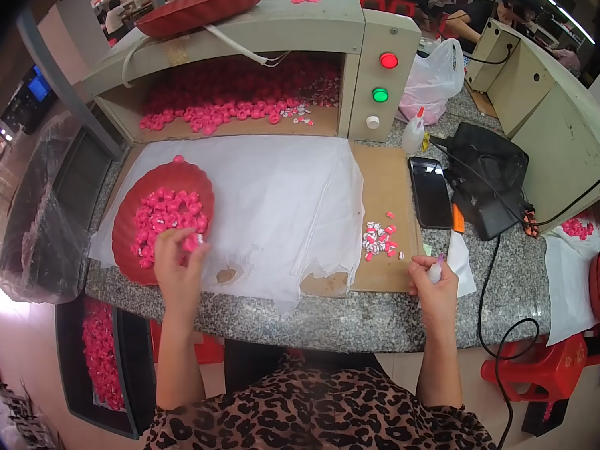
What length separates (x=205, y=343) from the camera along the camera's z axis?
90.7 centimetres

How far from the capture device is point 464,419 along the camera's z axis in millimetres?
202

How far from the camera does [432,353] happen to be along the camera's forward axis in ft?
0.960

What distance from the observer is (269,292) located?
0.392 metres

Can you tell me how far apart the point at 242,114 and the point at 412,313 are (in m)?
0.541

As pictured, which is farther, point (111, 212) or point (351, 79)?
point (111, 212)

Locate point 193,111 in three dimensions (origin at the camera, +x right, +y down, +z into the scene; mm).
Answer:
(-276, -294, 538)

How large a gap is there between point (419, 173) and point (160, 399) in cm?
182.0

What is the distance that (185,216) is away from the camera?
1.322 feet

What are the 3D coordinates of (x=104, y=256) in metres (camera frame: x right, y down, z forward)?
(-0.474, 0.062, 0.446)

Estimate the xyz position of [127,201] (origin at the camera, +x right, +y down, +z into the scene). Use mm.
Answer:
(-387, -60, 446)

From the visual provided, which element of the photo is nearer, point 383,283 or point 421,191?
point 383,283

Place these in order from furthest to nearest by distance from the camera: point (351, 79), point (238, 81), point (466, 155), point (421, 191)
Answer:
point (421, 191) → point (238, 81) → point (466, 155) → point (351, 79)

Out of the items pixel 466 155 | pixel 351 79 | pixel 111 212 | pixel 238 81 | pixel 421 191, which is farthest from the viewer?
pixel 421 191

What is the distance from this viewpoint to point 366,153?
1.580 ft

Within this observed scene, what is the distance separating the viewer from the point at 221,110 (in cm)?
52.4

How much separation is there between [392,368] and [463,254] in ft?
2.790

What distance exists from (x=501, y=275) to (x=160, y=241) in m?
0.606

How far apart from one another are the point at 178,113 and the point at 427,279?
67.8 cm

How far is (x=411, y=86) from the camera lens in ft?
1.651

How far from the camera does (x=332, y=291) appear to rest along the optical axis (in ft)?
1.240

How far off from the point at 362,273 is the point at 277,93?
0.451m

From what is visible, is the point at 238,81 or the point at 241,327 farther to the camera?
the point at 238,81
